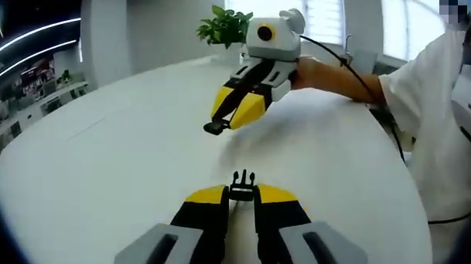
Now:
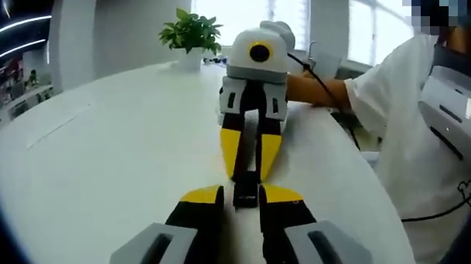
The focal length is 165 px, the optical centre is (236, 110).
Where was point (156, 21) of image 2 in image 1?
[190, 18]
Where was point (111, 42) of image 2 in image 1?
[146, 39]
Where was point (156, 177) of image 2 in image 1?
[207, 169]
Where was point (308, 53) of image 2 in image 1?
[344, 47]
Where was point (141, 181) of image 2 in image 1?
[192, 172]
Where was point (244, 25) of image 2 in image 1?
hidden
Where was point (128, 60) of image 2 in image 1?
[165, 57]
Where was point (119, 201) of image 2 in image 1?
[168, 192]
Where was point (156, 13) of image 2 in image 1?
[190, 10]
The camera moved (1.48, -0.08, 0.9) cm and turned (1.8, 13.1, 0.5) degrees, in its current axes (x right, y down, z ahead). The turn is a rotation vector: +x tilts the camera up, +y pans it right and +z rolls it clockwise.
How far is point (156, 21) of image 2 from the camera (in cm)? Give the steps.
Same point in image 1: (190, 18)
Lens distortion: too large to triangulate
Depth by eye ~ 212.9 cm
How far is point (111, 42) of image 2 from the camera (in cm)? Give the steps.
Same point in image 1: (146, 39)
Lens distortion: too large to triangulate
Depth by eye ~ 230.4 cm
